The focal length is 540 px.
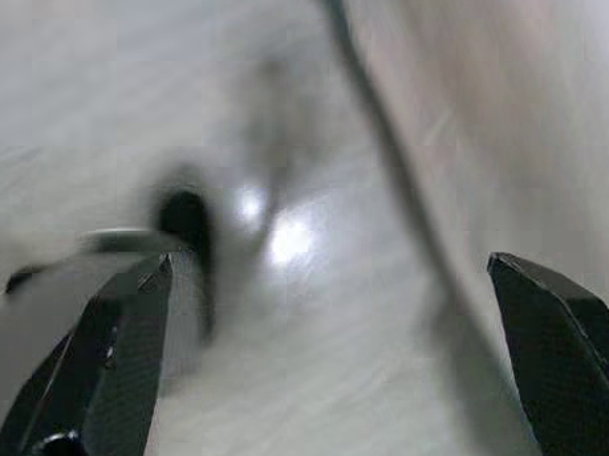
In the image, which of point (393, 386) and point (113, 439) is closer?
point (113, 439)

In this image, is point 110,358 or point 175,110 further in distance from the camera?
point 175,110

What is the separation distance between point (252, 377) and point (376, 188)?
26.6cm

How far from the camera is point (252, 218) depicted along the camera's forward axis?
627 millimetres

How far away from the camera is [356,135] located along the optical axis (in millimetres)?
610

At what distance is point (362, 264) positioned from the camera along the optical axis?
2.072ft

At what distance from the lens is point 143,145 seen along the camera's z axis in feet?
2.010

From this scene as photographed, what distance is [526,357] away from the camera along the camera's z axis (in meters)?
0.101

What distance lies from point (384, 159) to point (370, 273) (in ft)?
0.437

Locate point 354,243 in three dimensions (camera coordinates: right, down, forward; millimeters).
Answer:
(58, 17, 629)

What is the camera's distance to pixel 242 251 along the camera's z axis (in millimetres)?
630

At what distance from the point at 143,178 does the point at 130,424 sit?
0.559 m

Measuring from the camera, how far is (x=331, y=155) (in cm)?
61.6

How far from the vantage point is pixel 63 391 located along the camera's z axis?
72 millimetres

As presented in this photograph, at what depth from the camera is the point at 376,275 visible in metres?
0.633

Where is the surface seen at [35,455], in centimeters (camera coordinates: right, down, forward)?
(-3.3, 2.8, 6.6)

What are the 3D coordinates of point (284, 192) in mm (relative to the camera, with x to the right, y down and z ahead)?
(-23, -41, 624)

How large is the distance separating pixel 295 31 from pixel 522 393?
0.555 m

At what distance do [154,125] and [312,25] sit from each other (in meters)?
0.213

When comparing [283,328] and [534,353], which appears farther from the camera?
[283,328]

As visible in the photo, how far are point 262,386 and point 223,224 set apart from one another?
0.649 ft
